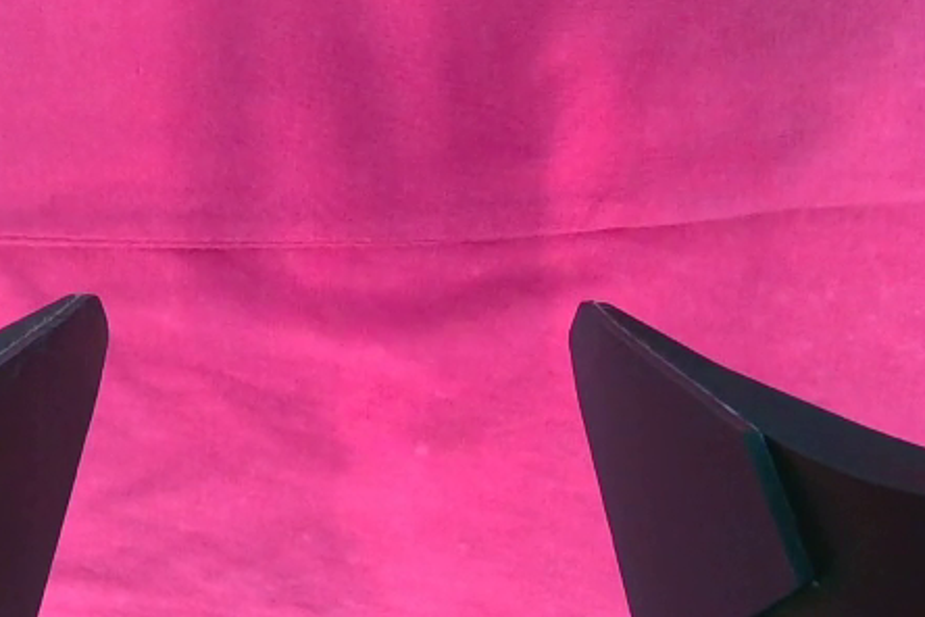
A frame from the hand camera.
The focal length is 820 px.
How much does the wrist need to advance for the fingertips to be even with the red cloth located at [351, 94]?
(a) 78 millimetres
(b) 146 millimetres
(a) 78 millimetres

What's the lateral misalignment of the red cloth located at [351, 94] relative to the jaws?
3 millimetres right

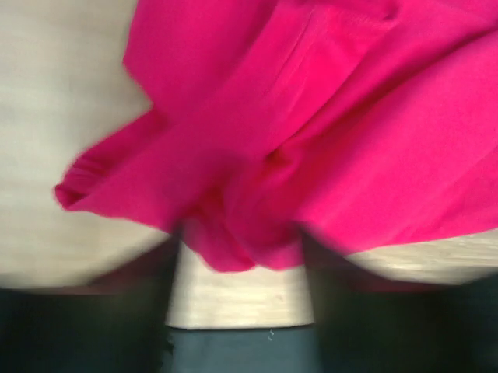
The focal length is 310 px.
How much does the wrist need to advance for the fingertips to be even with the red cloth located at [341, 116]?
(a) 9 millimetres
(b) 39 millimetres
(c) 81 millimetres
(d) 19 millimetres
(c) 81 millimetres

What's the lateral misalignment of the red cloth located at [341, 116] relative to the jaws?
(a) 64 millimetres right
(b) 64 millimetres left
(a) 64 millimetres right

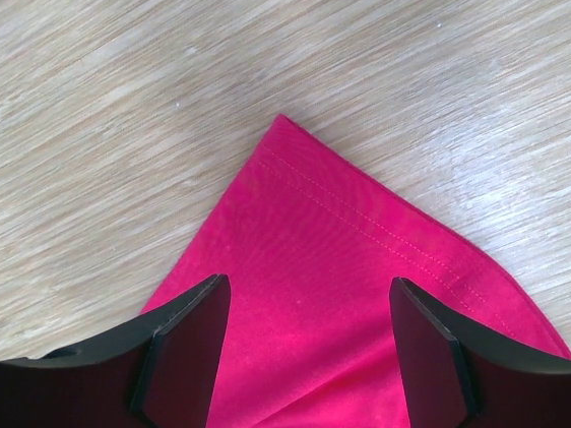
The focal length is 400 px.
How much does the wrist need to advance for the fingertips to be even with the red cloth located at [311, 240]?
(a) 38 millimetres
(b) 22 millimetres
(a) 38 millimetres

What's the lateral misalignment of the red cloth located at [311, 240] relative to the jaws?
1 millimetre right

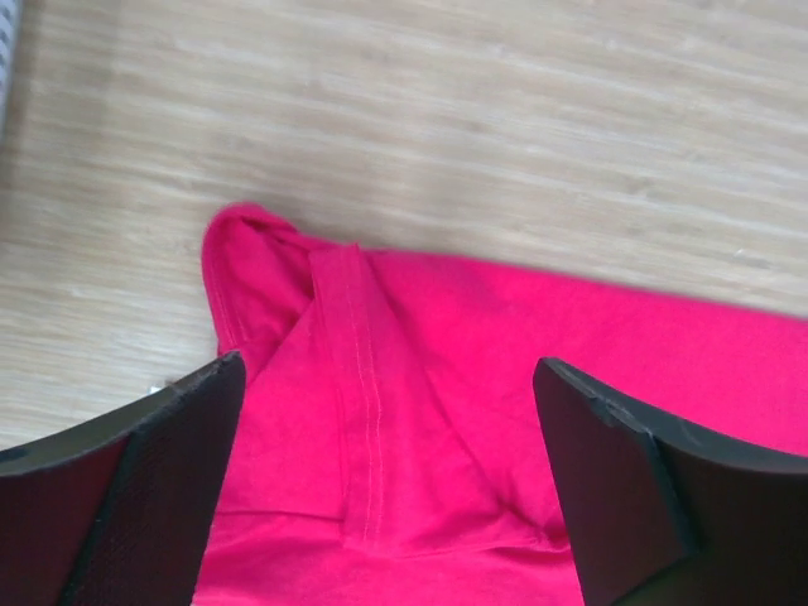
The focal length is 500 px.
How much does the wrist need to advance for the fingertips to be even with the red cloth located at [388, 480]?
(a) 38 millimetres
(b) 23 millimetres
(b) 23 millimetres

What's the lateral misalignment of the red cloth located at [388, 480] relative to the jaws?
6 millimetres left

